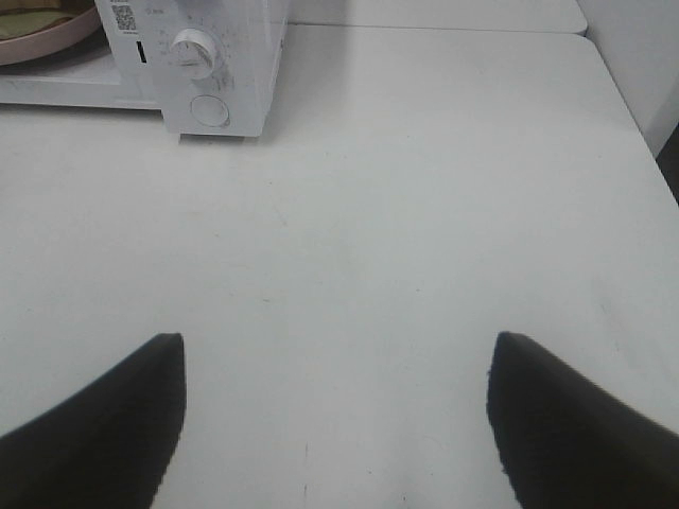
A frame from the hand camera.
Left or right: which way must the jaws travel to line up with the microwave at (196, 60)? Left
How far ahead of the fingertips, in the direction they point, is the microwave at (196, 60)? 36.1 centimetres
